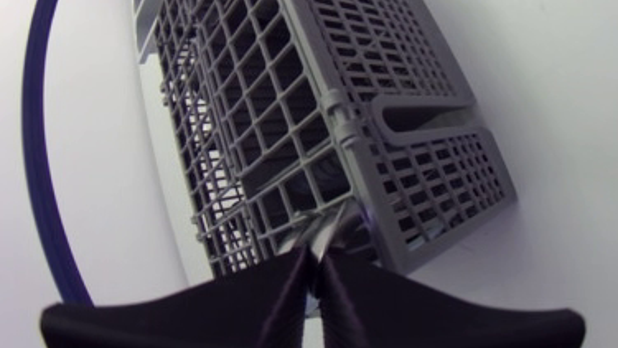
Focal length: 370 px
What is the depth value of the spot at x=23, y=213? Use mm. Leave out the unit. 527
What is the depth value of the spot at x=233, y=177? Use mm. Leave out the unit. 175
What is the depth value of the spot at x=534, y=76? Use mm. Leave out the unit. 168
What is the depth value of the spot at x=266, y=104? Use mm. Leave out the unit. 160
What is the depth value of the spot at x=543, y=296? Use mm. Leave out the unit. 177
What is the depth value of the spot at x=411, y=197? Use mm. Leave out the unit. 132
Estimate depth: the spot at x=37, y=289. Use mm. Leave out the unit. 498
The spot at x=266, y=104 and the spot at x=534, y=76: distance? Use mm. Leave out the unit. 140
